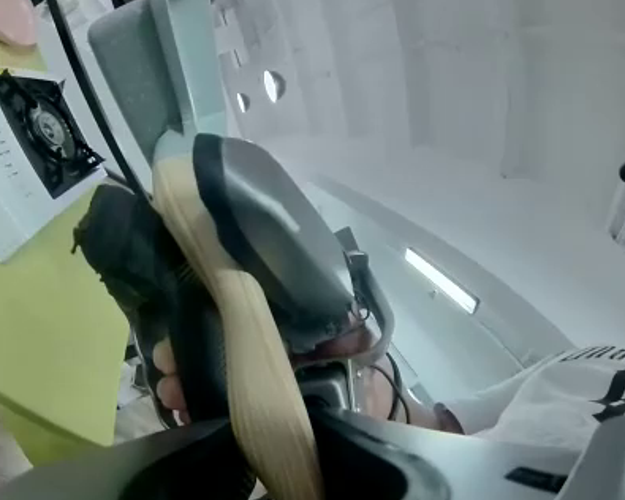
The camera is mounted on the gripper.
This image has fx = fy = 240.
### Please determine whether the spot at column 416, row 155 is closer to the camera than the spot at column 393, row 98. True or false?
true

### Check if the spot at column 488, row 385 is closer to camera than the spot at column 377, row 119. True or false?
true

### From the camera, how far is the spot at column 454, row 339? (in m)
approximately 2.92 m

### Depth of the spot at column 458, row 321 from the viewer? (in m)
approximately 2.90 m

